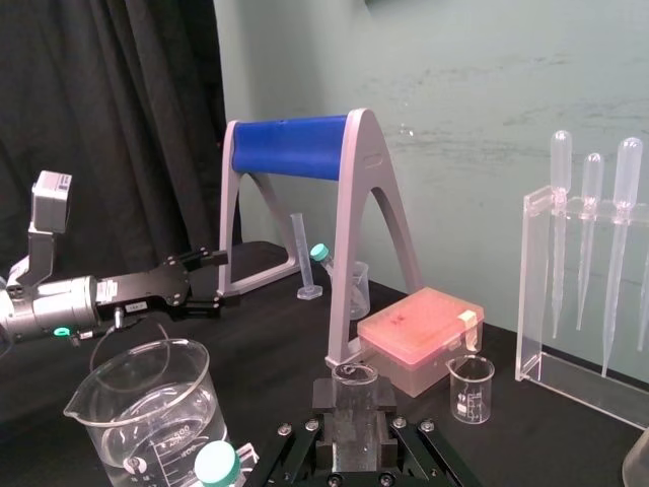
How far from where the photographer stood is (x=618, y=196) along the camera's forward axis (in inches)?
11.94

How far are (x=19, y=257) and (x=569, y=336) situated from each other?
4.402 feet

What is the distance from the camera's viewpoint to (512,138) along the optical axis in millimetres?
662

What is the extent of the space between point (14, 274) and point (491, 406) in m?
0.471

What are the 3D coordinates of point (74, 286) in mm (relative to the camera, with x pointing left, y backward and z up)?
(264, -412, -38)

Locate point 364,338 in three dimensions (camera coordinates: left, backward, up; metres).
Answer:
(-0.039, -0.433, -0.096)

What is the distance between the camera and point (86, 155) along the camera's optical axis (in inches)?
43.22

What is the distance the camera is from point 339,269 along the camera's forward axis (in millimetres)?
425

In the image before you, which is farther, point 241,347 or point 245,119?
point 245,119

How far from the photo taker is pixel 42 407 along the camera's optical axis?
0.461 m

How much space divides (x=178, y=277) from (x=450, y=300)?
31.1 centimetres

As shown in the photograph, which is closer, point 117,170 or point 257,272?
point 257,272

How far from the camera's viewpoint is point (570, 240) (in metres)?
0.596

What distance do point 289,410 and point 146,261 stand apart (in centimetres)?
93.8

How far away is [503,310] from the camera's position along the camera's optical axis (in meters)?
0.786

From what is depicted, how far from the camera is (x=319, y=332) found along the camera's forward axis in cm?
53.2

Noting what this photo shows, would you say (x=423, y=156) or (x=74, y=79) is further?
(x=74, y=79)
